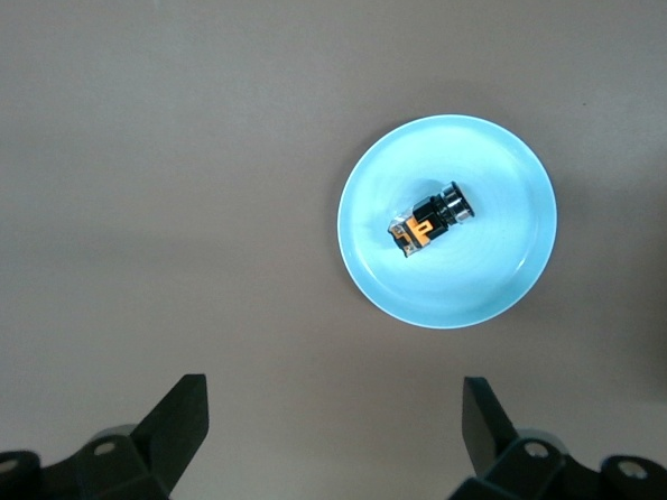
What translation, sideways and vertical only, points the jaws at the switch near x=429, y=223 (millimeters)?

Slide 65 mm right and 55 mm up.

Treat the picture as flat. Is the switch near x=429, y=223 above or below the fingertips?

The switch near x=429, y=223 appears above the fingertips in the picture.

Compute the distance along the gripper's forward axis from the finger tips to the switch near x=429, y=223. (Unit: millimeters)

The switch near x=429, y=223 is 193 mm ahead.

